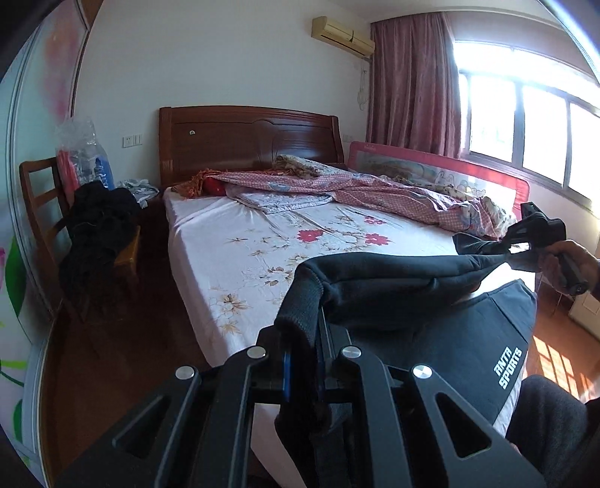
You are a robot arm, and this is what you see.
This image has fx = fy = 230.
<question>how much behind the surface at [372, 240] is the surface at [169, 120]</question>
<answer>About 0.56 m further away.</answer>
<question>distance from camera to the surface at [168, 173]?</question>
<answer>1.43 m or so.</answer>
<question>depth from camera for the surface at [399, 151]</question>
<answer>1.75 m from the camera.</answer>
<question>Could you tell me how far apart the surface at [169, 120] and the surface at [372, 240] really are?</question>
<answer>Close to 1.64 m.</answer>
<question>Camera-to-surface at [337, 54] range?</question>
<answer>The depth is 1.87 m.</answer>
<question>What's the camera's distance to the surface at [166, 114]?</question>
<answer>Estimated at 1.30 m.</answer>
<question>Estimate the distance that separates the surface at [399, 151] and the surface at [337, 54].</question>
<answer>Approximately 1.43 m.</answer>
